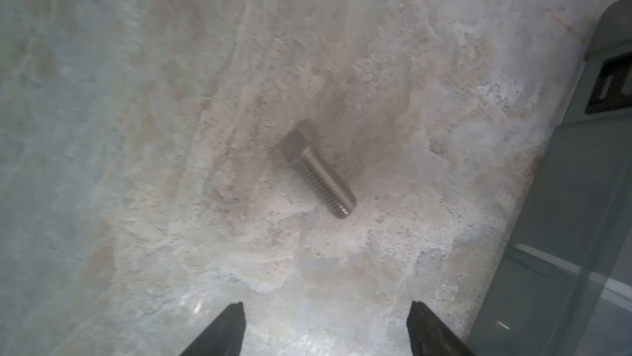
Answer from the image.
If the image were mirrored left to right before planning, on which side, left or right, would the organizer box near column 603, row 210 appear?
left
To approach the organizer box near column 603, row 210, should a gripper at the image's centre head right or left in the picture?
right
